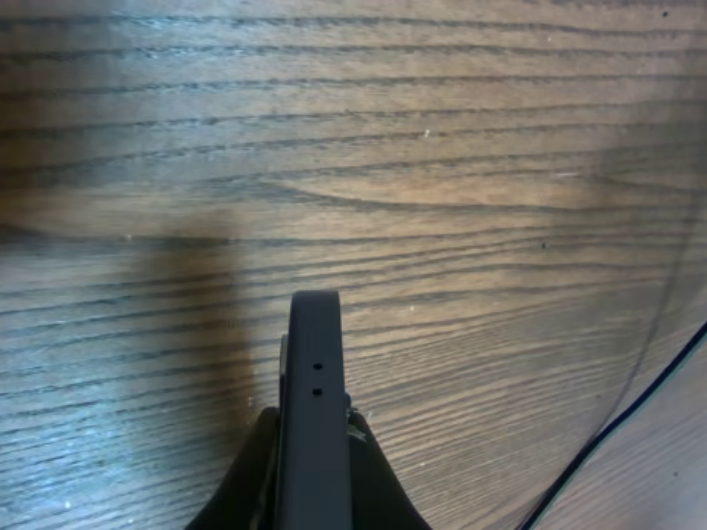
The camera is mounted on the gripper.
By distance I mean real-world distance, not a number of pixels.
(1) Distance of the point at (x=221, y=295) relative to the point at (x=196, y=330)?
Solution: 11 mm.
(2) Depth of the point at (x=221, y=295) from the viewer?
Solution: 121 mm.
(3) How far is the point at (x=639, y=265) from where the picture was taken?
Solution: 226 mm.
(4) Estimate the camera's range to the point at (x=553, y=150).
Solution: 167 mm.
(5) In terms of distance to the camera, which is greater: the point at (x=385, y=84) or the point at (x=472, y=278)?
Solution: The point at (x=472, y=278).
